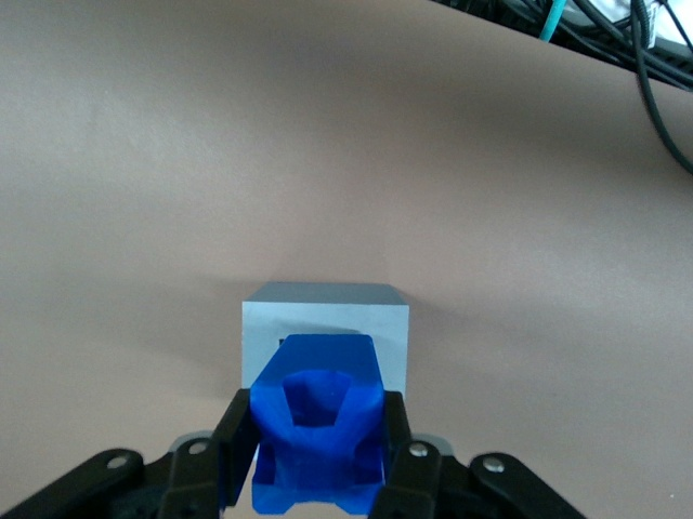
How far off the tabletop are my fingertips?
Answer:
Around 15.0 cm
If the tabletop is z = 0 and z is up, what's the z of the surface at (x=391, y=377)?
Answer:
Around 7.8 cm
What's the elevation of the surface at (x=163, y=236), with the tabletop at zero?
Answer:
Around 0.0 cm
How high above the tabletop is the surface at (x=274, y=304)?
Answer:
Around 7.8 cm
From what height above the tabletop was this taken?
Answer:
Around 30.1 cm
